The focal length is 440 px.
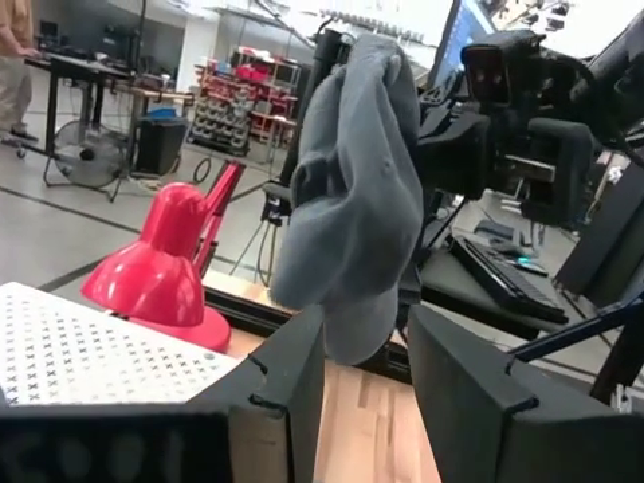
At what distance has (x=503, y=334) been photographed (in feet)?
3.32

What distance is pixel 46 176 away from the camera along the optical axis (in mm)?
3521

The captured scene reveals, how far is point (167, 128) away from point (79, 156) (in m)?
0.88

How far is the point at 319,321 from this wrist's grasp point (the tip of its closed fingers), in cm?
1.9

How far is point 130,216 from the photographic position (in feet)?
10.61

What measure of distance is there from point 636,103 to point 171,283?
410 millimetres

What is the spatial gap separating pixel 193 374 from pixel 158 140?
411.3cm

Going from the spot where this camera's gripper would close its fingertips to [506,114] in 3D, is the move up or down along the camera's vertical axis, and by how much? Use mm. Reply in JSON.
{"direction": "up", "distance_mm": 112}

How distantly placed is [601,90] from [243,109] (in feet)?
16.27

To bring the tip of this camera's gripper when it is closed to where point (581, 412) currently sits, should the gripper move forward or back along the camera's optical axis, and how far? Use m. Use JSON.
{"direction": "back", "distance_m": 0.053}

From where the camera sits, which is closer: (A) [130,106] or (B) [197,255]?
(B) [197,255]

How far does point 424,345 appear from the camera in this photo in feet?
0.29

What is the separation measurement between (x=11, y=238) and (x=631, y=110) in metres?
2.95

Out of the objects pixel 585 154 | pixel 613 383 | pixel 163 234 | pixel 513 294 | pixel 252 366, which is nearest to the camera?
pixel 252 366

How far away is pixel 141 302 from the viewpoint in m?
0.41

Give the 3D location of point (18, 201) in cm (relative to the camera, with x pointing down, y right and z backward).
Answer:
(-26.6, -204.8, -293.3)

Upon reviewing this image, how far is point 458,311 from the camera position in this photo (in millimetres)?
1028

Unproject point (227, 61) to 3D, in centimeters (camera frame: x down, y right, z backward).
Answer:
(-197.3, -103.5, -476.4)

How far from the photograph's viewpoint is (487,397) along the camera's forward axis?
0.206 feet

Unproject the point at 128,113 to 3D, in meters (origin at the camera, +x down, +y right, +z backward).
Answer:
(-1.160, -1.756, -3.950)

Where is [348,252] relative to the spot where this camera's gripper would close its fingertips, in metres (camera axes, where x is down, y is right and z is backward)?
(-0.014, 0.002, -0.130)

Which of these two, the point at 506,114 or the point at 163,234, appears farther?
the point at 163,234

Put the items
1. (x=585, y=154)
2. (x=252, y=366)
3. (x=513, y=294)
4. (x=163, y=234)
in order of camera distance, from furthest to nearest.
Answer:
(x=513, y=294)
(x=163, y=234)
(x=585, y=154)
(x=252, y=366)

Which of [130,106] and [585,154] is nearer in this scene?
[585,154]

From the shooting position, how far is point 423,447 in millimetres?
571

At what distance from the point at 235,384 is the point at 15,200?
11.647 feet

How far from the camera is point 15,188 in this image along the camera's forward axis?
10.256 ft
